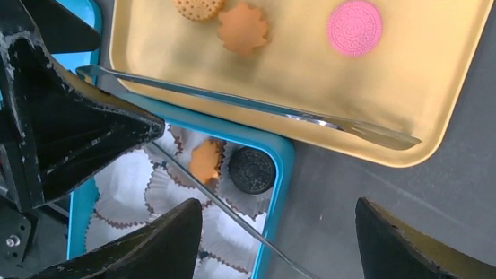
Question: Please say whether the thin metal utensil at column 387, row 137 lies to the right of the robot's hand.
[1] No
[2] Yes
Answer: [2] Yes

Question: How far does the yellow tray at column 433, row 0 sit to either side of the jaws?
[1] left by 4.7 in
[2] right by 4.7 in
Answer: [2] right by 4.7 in

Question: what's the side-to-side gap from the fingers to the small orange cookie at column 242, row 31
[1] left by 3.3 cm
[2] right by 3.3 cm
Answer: [1] left by 3.3 cm

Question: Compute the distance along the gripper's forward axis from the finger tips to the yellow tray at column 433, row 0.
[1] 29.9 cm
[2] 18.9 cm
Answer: [2] 18.9 cm

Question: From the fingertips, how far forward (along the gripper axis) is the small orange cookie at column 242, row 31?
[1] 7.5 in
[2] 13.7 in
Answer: [1] 7.5 in

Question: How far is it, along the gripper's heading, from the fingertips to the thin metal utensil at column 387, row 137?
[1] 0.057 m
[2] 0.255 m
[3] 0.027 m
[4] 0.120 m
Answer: [4] 0.120 m

